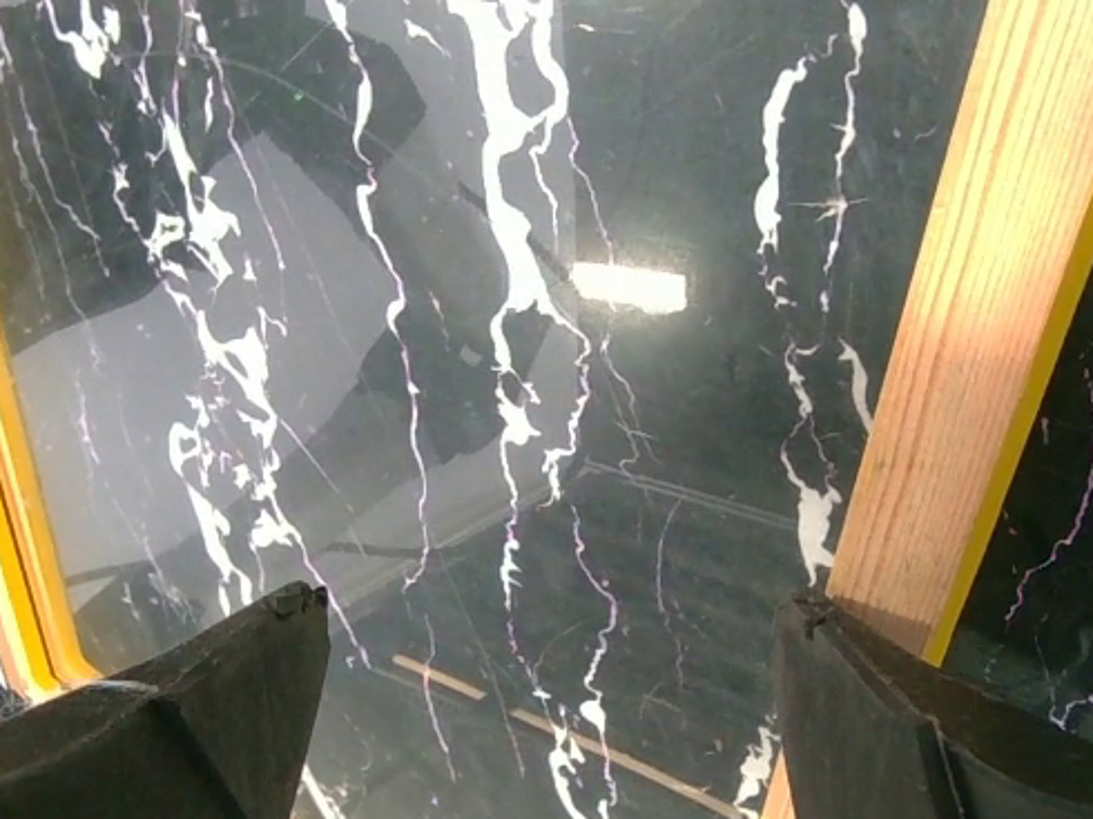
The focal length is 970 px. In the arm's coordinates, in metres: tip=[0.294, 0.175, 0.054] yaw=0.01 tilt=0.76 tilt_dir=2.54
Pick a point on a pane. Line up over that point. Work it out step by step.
Pane: at (449, 259)
Spot straight below the gripper: (683, 507)
Error right in the image ~ -0.054 m
Error up in the image ~ 0.038 m
Image right, in the arm's axes = (cos(yaw), sin(yaw)) = (cos(0.01), sin(0.01)) = (1.000, 0.010)
Image up, in the arm's axes = (-sin(yaw), cos(yaw)) = (-0.010, 1.000)
Move = error right * image right + error up * image up = -0.054 * (1.000, 0.010) + 0.038 * (-0.010, 1.000) = (-0.054, 0.037) m
New position = tip + move = (0.294, 0.175) + (-0.054, 0.037) = (0.240, 0.212) m
Distance to move = sqrt((-0.054)**2 + 0.037**2) = 0.065 m
Lined up to begin with (within 0.02 m)? 0.065 >= 0.02, so no
